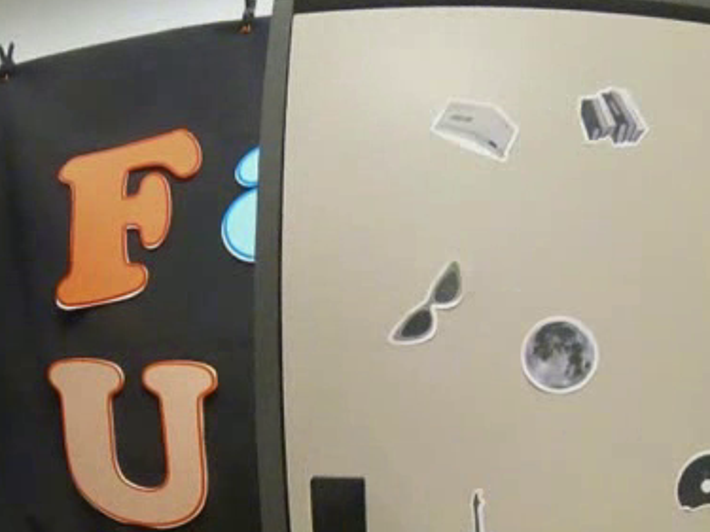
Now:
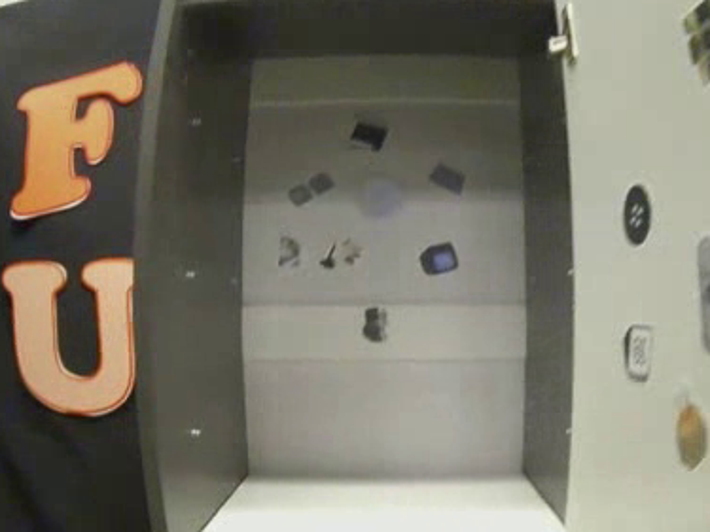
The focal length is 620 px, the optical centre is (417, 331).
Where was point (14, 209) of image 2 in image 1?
[59, 297]
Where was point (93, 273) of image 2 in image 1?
[156, 375]
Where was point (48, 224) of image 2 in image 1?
[100, 317]
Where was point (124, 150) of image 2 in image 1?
[185, 234]
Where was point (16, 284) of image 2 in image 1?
[64, 383]
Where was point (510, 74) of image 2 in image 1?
hidden
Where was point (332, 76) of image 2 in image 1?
hidden
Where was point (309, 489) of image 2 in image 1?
out of view
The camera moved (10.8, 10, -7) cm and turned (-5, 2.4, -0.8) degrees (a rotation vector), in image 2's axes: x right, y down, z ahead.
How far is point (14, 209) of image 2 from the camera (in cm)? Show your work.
Match in image 1: (59, 297)
Lens distortion: too large to triangulate
Depth by eye ≈ 90.6 cm
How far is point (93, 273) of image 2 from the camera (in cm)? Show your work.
Match in image 1: (156, 375)
Lens distortion: too large to triangulate
Depth by eye ≈ 89.6 cm
